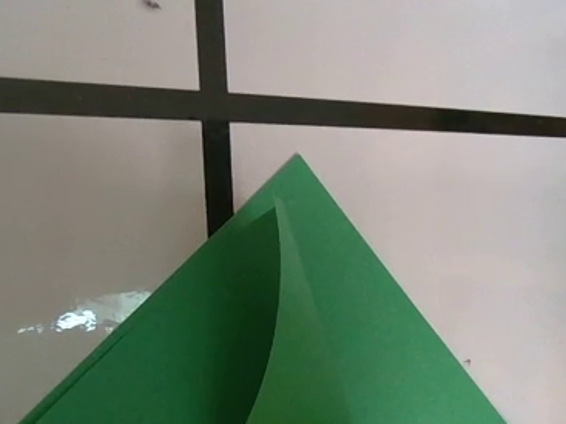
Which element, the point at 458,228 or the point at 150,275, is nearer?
the point at 150,275

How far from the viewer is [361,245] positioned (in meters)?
0.10

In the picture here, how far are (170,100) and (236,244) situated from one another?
2.1cm

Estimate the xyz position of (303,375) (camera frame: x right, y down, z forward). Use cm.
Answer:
(0.3, 2.4, 8.8)

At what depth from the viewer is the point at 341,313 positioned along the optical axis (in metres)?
0.09

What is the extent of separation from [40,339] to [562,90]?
10.2cm

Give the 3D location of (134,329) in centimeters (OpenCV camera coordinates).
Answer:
(-1.9, 1.5, 7.8)

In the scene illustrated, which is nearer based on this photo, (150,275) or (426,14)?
(150,275)

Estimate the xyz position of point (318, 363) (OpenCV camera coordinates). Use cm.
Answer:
(0.5, 2.3, 9.0)

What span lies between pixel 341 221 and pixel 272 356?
23 millimetres

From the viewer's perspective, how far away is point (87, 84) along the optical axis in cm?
7.8

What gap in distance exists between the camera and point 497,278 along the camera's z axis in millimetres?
108

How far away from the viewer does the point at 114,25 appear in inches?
3.13

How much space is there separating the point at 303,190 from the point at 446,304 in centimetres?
3.4

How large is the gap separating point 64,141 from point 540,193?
0.09 m

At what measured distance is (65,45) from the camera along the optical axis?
0.08m

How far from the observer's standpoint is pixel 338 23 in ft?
0.31

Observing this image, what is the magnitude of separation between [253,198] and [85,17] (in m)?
0.03

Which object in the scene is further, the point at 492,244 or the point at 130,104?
the point at 492,244

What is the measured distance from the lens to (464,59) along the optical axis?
4.16 inches

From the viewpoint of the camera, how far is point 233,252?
0.09 m
